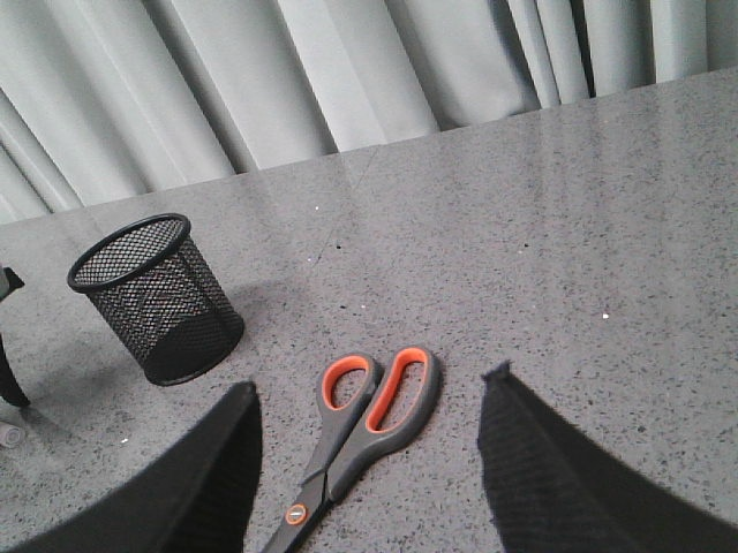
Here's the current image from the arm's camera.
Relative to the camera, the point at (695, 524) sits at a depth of 6.3 centimetres.
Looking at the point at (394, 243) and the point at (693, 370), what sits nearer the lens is the point at (693, 370).
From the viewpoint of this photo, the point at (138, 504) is 7.1 centimetres away.
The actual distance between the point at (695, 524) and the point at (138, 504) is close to 6.6 centimetres.
